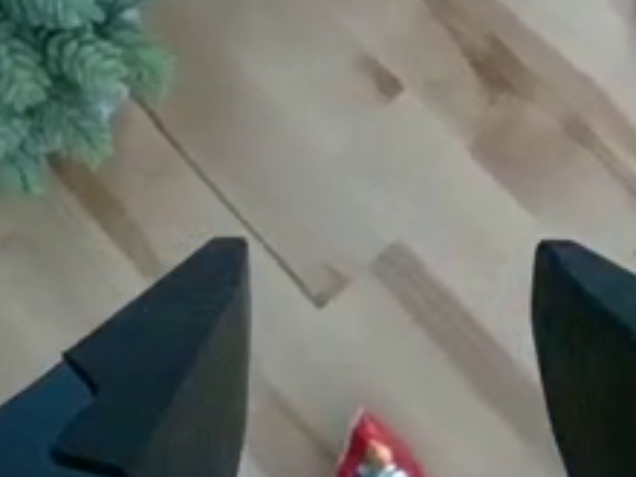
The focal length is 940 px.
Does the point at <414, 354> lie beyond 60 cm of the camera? No
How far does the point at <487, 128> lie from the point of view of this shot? Roughly 38.3 cm from the viewpoint.
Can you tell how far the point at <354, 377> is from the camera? Somewhere near 37.1 cm.
